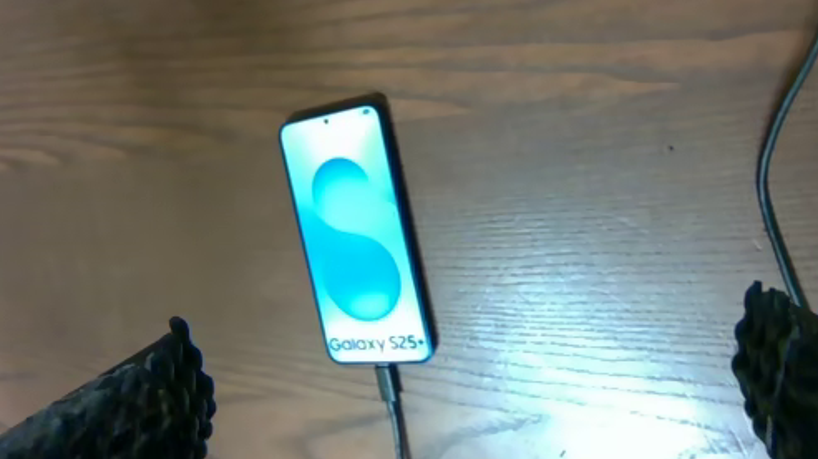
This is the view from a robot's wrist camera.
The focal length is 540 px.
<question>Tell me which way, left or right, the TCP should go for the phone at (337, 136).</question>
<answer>Left</answer>
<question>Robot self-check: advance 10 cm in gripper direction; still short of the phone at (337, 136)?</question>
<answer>Yes</answer>
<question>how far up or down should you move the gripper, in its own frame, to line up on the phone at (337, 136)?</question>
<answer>Down 4.6 cm</answer>
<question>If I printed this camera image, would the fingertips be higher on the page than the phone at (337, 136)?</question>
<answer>No</answer>
